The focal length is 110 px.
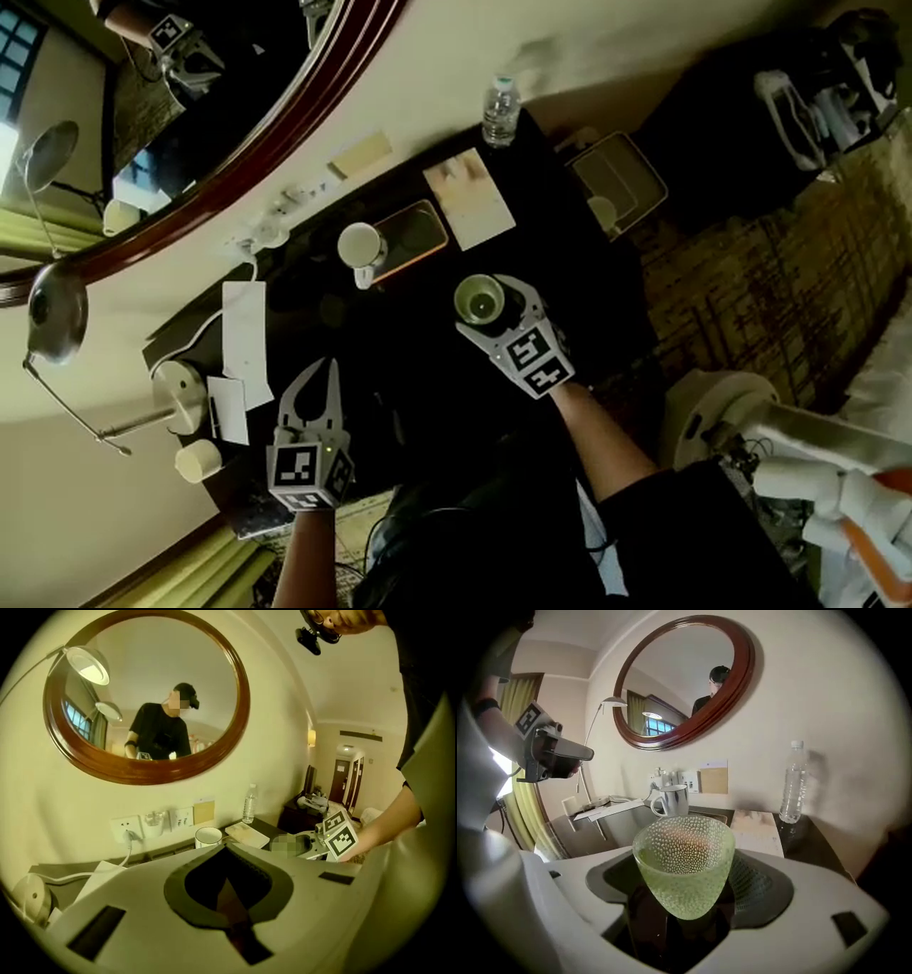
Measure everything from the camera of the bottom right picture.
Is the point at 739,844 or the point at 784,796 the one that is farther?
the point at 784,796

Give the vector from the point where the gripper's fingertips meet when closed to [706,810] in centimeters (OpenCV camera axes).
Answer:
(8.0, 0.9, 28.8)

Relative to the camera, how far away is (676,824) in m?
0.099

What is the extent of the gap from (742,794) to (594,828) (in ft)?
1.800

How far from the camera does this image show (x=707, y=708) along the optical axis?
0.291m

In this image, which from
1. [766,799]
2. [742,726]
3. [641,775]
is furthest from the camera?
[641,775]

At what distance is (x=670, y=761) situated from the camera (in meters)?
0.444

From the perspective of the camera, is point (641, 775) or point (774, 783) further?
point (641, 775)

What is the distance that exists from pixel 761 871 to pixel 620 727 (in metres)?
0.768

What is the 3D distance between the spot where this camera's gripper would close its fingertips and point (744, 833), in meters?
0.183

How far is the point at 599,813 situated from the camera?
17.24 inches

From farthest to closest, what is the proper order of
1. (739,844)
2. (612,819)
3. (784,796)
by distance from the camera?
(612,819), (784,796), (739,844)

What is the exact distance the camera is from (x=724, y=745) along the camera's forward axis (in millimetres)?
329

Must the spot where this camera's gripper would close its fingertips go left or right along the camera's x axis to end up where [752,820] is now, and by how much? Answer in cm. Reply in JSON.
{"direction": "right", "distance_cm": 18.2}

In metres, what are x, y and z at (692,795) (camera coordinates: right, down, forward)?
(0.025, 0.004, 0.438)

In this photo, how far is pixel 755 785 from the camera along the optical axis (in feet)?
1.040

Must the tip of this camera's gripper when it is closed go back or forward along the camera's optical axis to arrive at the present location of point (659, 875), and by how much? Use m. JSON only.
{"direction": "back", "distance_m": 0.056}

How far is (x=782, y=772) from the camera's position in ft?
0.865

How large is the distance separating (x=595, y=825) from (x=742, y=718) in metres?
0.632

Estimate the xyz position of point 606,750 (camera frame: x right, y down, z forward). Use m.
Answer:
(-0.630, -0.340, 0.695)

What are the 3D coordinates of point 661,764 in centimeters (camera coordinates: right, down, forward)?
(-11.1, -13.8, 46.8)

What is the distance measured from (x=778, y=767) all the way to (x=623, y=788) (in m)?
0.846

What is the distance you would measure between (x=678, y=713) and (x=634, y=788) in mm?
485

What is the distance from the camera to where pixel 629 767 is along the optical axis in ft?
1.943

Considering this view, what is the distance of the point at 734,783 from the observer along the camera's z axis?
348 mm

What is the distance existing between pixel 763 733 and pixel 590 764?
1.491 metres

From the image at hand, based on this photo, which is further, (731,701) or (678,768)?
(678,768)
